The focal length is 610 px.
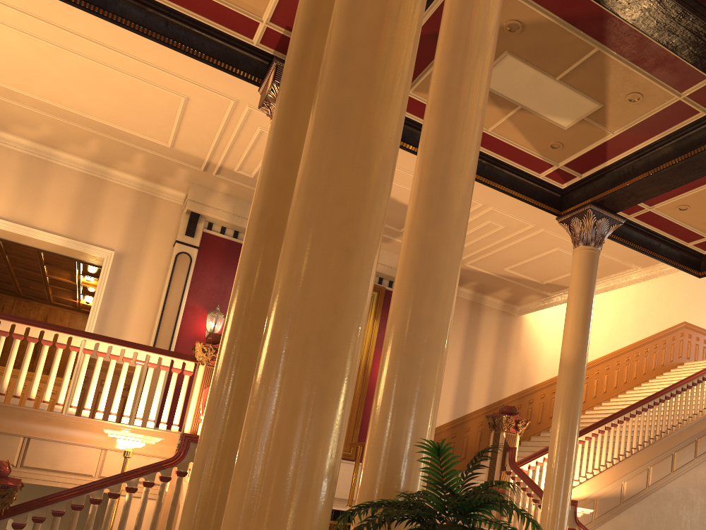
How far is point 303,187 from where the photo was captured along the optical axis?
2249 millimetres

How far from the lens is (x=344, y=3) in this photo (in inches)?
98.2

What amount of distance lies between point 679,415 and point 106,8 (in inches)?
396

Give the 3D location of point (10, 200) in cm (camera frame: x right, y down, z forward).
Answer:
(-534, -94, 1041)

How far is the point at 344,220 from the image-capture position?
216 cm

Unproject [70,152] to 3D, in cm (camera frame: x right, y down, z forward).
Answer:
(-456, -173, 1082)

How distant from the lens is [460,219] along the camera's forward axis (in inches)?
133

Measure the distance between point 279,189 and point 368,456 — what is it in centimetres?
138

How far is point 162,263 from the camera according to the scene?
11.0m

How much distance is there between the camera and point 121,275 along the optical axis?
422 inches

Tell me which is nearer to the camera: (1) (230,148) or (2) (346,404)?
(2) (346,404)

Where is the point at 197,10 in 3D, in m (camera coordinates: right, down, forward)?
(-1.57, -2.48, 6.84)

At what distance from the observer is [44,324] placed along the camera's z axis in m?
6.63

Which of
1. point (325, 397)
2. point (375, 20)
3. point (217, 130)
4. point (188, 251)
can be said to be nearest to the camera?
point (325, 397)

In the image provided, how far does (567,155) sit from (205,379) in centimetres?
510

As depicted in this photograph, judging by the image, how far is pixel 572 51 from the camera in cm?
619

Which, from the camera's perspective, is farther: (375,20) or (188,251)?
(188,251)

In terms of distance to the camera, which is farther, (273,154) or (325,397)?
(273,154)

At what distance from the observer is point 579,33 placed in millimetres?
5948

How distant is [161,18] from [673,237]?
740cm

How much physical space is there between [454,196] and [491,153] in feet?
16.1

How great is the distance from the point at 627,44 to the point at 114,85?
20.4ft

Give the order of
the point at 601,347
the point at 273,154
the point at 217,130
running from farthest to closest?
the point at 601,347
the point at 217,130
the point at 273,154
